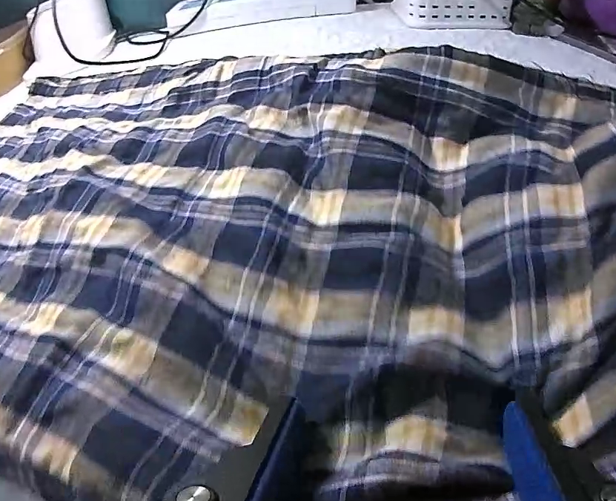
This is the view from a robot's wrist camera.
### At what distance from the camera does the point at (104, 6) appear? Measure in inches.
about 16.7 in

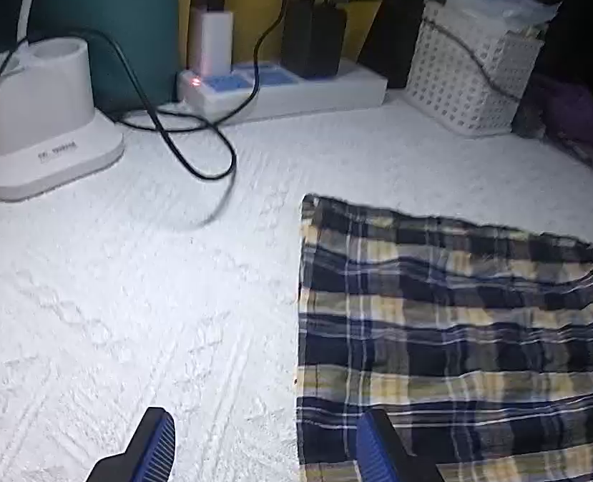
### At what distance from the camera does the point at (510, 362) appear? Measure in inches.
about 7.6 in

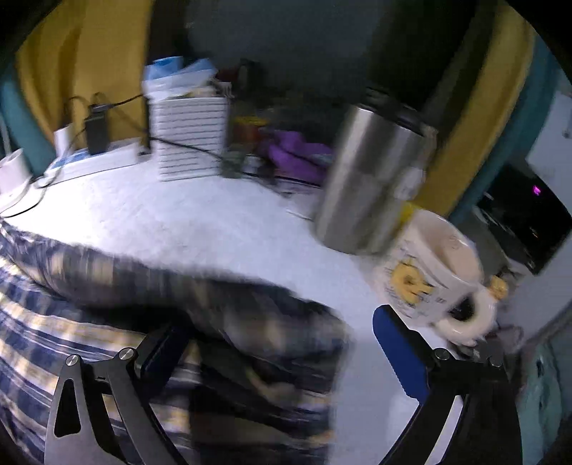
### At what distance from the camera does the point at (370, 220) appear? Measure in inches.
about 7.5 in

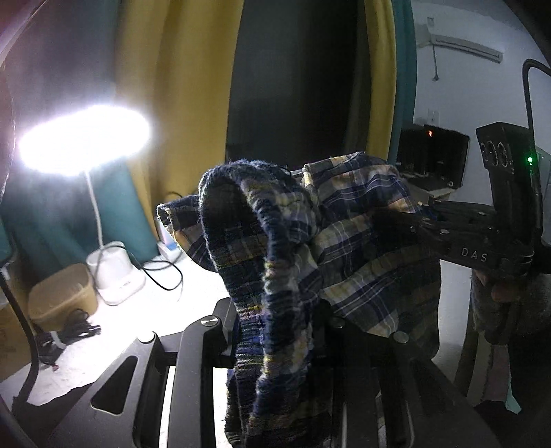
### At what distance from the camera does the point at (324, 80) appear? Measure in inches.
about 23.0 in

